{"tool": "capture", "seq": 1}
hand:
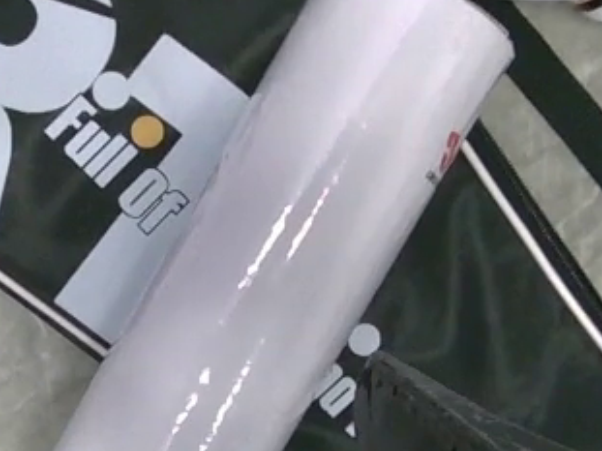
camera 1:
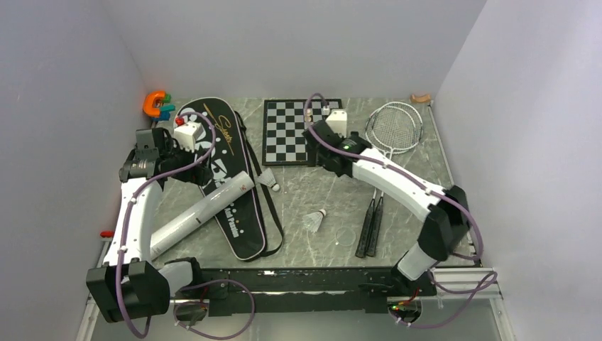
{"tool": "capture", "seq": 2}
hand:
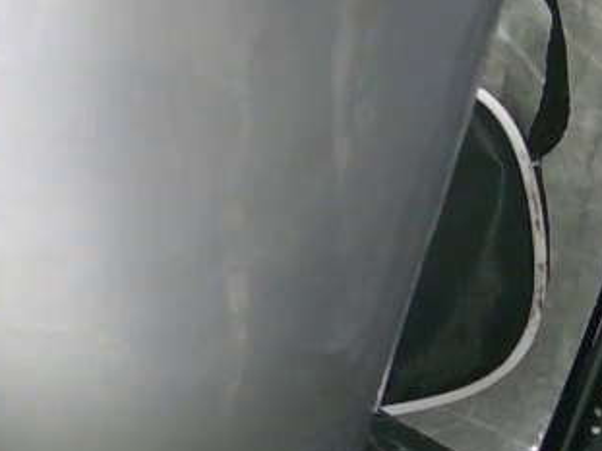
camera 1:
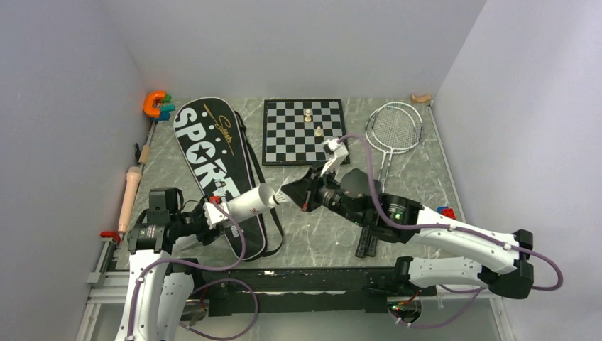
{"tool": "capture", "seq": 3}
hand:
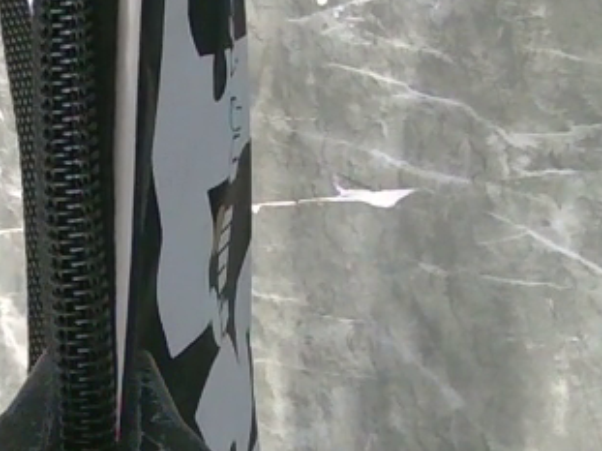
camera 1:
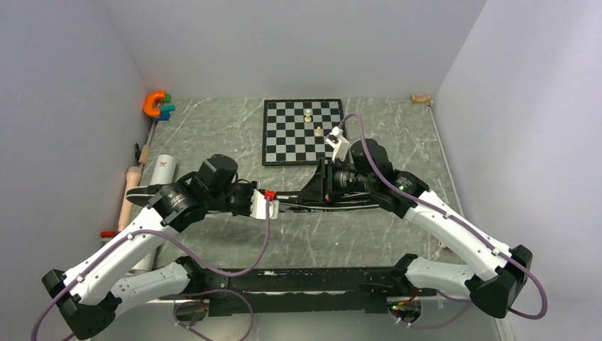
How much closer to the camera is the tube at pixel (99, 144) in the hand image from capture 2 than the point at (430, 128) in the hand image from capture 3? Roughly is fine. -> 29 cm.
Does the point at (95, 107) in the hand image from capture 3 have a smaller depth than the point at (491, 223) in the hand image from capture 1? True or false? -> True.
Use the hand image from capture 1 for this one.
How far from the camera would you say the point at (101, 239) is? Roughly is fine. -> 29 cm.
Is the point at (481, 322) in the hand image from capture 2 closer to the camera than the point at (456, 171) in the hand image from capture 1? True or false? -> True.
